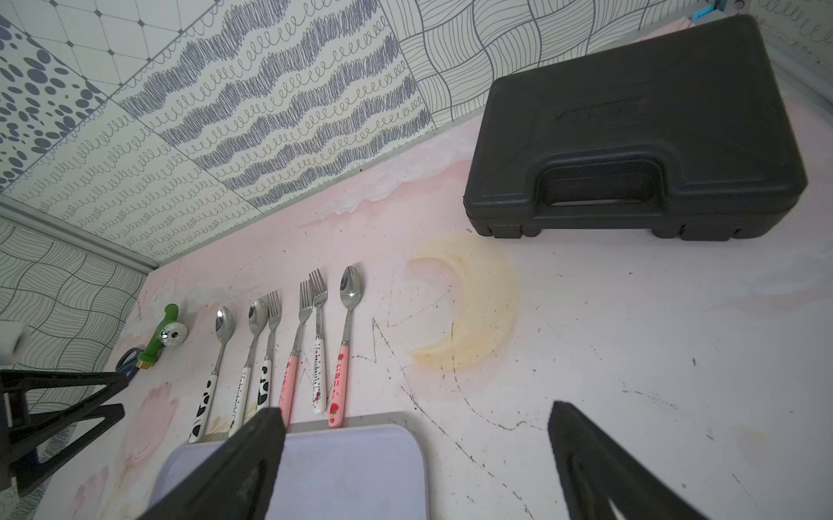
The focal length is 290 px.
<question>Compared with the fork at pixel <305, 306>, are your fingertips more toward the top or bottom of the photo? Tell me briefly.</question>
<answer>The fingertips are closer to the bottom edge than the fork at pixel <305, 306>.</answer>
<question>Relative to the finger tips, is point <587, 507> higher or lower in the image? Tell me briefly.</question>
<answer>In the image, point <587, 507> appears lower than the finger tips.</answer>
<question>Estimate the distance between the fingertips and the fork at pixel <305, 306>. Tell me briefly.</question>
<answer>Close to 36.2 centimetres.</answer>
